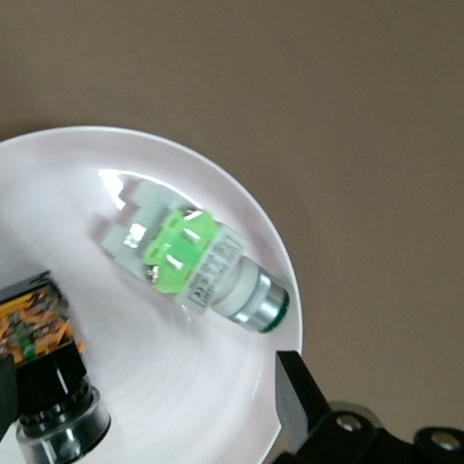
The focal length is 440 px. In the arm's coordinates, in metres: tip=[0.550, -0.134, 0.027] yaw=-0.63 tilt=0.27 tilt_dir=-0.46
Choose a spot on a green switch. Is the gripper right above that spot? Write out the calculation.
Green switch: pixel (189, 259)
Spot straight below the gripper: (129, 330)
Offset right in the picture ≈ 0.020 m
Offset up in the picture ≈ 0.036 m
Picture right, in the arm's axes = (cos(yaw), sin(yaw)) = (cos(-0.63), sin(-0.63)) = (0.808, -0.589)
Picture up, in the arm's axes = (-sin(yaw), cos(yaw)) = (0.589, 0.808)
Move = offset right * picture right + offset up * picture up = 0.020 * (0.808, -0.589) + 0.036 * (0.589, 0.808) = (0.037, 0.017) m
Goal = tip + move = (0.550, -0.134) + (0.037, 0.017) = (0.587, -0.117) m
Length of the move = sqrt(0.037^2 + 0.017^2) = 0.041 m
Lined up (within 0.02 m)? 0.041 >= 0.02, so no
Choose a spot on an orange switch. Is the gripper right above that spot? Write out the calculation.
Orange switch: pixel (25, 333)
Spot straight below the gripper: (129, 330)
Offset right in the picture ≈ -0.042 m
Offset up in the picture ≈ 0.012 m
Picture right, in the arm's axes = (cos(yaw), sin(yaw)) = (cos(-0.63), sin(-0.63)) = (0.808, -0.589)
Picture up, in the arm's axes = (-sin(yaw), cos(yaw)) = (0.589, 0.808)
Move = offset right * picture right + offset up * picture up = -0.042 * (0.808, -0.589) + 0.012 * (0.589, 0.808) = (-0.027, 0.034) m
Goal = tip + move = (0.550, -0.134) + (-0.027, 0.034) = (0.523, -0.100) m
Length of the move = sqrt((-0.027)^2 + 0.034^2) = 0.043 m
Lined up (within 0.02 m)? 0.043 >= 0.02, so no
